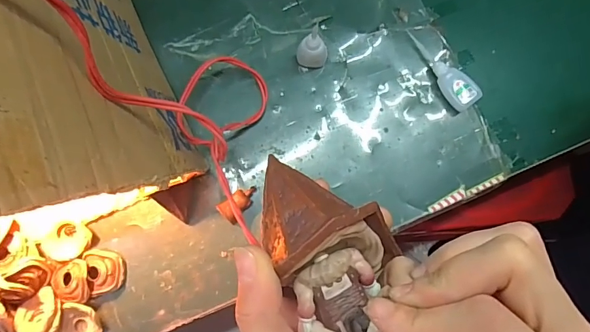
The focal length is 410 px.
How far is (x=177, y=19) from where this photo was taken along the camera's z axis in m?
0.511

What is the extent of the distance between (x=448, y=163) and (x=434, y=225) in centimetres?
23.5

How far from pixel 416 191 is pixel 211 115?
263 millimetres

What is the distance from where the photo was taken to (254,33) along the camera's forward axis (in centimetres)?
50.7

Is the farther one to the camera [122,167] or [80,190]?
[122,167]

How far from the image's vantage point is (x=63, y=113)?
0.838 ft

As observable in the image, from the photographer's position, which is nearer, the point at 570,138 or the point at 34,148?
the point at 34,148

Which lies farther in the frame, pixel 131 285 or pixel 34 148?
pixel 131 285

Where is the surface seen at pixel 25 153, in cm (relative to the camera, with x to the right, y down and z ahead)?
(-14.4, -0.7, 21.9)

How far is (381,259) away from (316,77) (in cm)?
34.4

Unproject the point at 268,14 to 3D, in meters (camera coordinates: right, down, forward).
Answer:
(-0.033, -0.190, 0.510)

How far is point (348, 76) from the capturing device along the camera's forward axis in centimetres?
50.5

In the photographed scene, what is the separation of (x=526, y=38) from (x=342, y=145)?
0.894 ft

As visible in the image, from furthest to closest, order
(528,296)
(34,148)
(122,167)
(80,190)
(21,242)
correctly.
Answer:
(21,242) → (122,167) → (80,190) → (34,148) → (528,296)

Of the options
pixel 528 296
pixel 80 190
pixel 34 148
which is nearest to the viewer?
pixel 528 296

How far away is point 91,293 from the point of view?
46.8cm

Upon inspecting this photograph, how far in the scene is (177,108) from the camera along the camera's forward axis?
348 millimetres

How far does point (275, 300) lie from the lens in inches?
6.49

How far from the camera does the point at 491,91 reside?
0.508 m

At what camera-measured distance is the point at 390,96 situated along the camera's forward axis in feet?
1.658

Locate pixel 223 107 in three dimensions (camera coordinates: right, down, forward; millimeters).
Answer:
(-87, -71, 499)

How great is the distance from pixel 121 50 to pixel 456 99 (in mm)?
372

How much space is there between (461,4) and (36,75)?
480 millimetres
